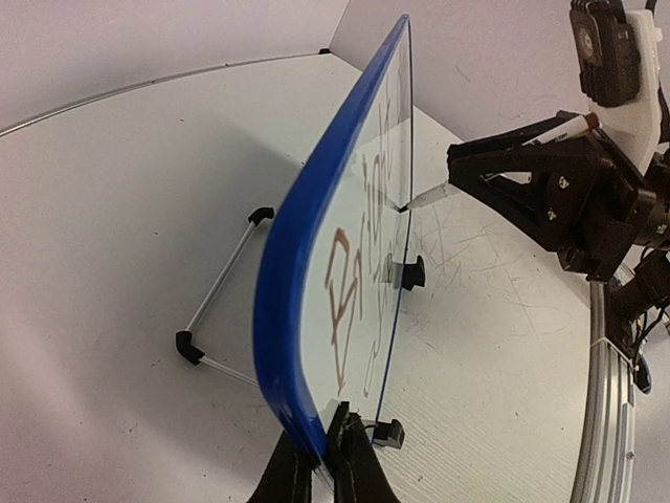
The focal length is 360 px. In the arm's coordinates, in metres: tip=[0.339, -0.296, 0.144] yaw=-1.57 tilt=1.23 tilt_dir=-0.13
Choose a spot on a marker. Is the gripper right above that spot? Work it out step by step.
Marker: at (580, 125)
Going straight down, the gripper lands at: (327, 425)
Error right in the image ≈ 0.114 m
Error up in the image ≈ 0.123 m
Image right, in the arm's axes = (cos(yaw), sin(yaw)) = (cos(-1.57), sin(-1.57)) = (0.001, -1.000)
Image up, in the arm's axes = (-sin(yaw), cos(yaw)) = (1.000, 0.001)
Move = error right · image right + error up · image up = 0.114 · (0.001, -1.000) + 0.123 · (1.000, 0.001) = (0.123, -0.114) m
Target = tip + move = (0.339, -0.296) + (0.123, -0.114) = (0.462, -0.410) m
Length of the move = √(0.123² + (-0.114)²) = 0.168 m
Lined up (within 0.02 m)? 0.168 ≥ 0.02, so no
